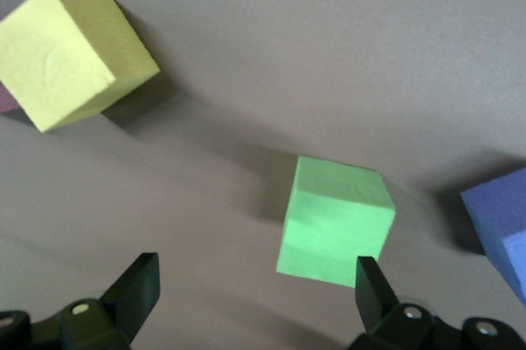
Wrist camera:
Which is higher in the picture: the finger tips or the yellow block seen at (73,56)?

the yellow block seen at (73,56)

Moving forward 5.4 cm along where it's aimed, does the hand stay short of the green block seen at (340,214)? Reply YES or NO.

NO

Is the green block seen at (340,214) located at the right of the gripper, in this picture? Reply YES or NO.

YES

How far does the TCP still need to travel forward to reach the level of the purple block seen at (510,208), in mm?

47

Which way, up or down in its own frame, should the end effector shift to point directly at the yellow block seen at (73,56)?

up

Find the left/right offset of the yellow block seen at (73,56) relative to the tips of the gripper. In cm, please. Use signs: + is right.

-10.5

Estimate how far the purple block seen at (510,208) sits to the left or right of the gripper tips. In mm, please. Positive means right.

156

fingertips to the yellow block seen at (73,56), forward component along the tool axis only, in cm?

3.2

